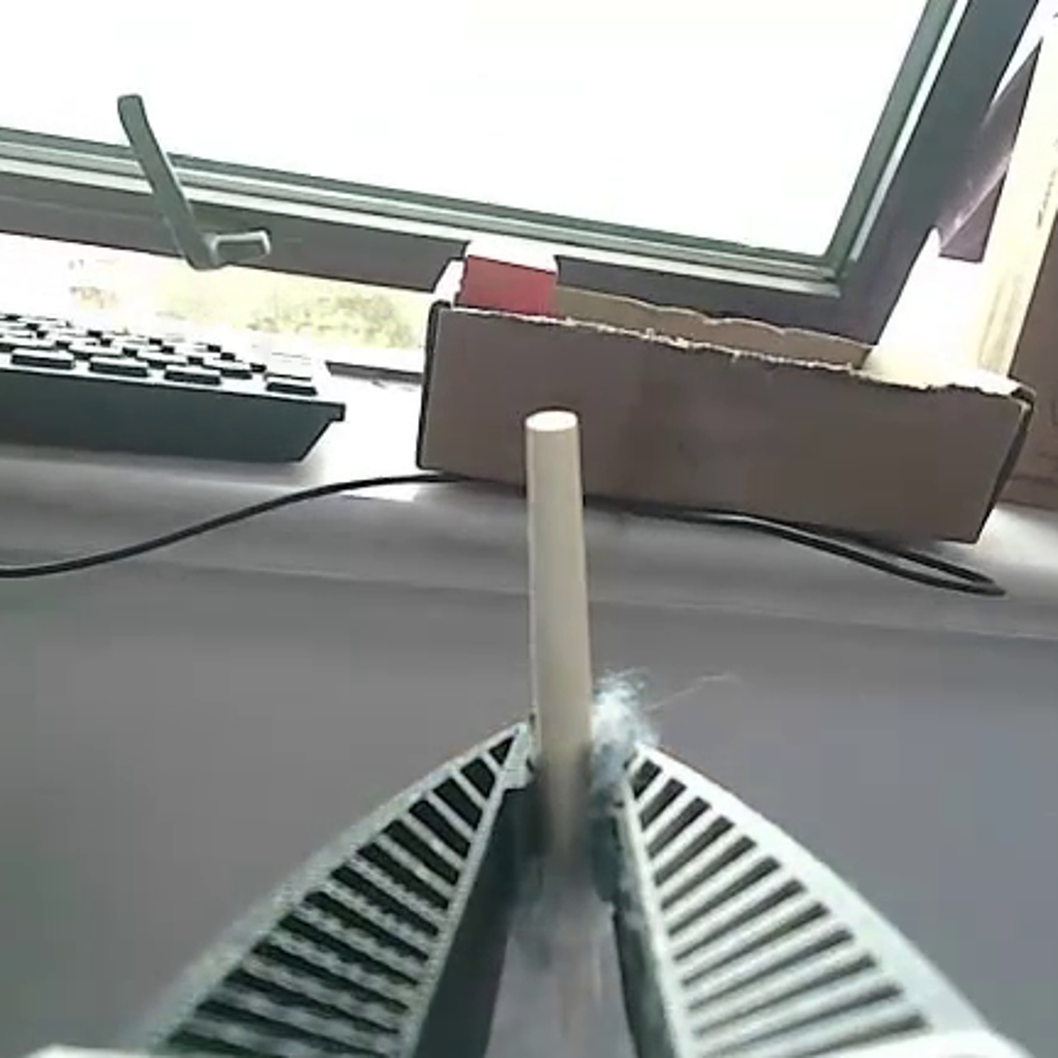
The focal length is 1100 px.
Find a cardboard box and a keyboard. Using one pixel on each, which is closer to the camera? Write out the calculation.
Cardboard box: pixel (721, 417), depth: about 32.9 cm
Keyboard: pixel (50, 395), depth: about 29.4 cm
Comparison: 29.4 < 32.9
Closer: keyboard
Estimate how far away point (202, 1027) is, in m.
0.087
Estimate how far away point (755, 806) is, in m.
0.423
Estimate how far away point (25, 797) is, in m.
0.365
